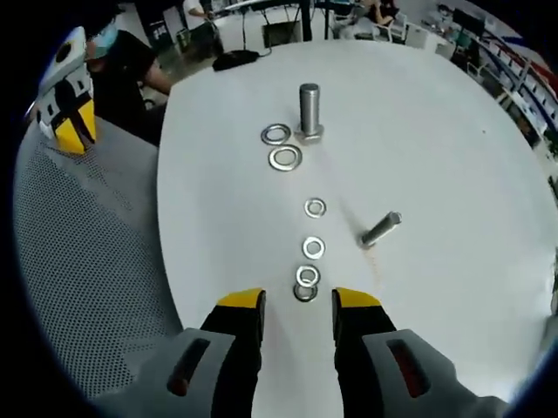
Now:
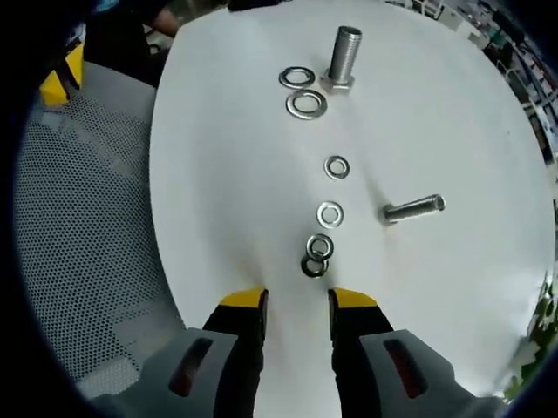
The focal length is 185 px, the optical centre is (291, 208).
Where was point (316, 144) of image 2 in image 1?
[296, 191]
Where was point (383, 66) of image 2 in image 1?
[350, 107]
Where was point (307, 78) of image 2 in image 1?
[284, 134]
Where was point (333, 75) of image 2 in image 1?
[304, 128]
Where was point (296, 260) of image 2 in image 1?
[289, 288]
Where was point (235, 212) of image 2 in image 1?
[235, 253]
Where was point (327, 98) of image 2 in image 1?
[302, 149]
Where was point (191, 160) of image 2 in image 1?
[194, 212]
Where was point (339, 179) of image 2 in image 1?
[318, 217]
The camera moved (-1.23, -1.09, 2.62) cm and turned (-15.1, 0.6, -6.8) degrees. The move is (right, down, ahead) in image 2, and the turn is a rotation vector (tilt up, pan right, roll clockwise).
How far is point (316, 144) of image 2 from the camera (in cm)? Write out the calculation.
Match in image 1: (296, 191)
Lens distortion: small
Without the rotation = (296, 191) rotated by (15.1, -0.6, 6.8) degrees = (299, 140)
Parallax in x = 299 − 316 = -17 px
Pixels from centre = 299 − 291 = 8 px
Depth = (focal length × move right − pixels from centre × move ahead) / parallax = (185 × (-1.23) − 8 × 2.62) / (-17) = (-227.55 − 20.96) / (-17) = -248.51 / (-17) = 14.6 cm
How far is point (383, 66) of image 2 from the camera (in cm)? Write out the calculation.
Match in image 1: (350, 107)
Lens distortion: too large to triangulate
Depth by eye ≈ 15.5 cm
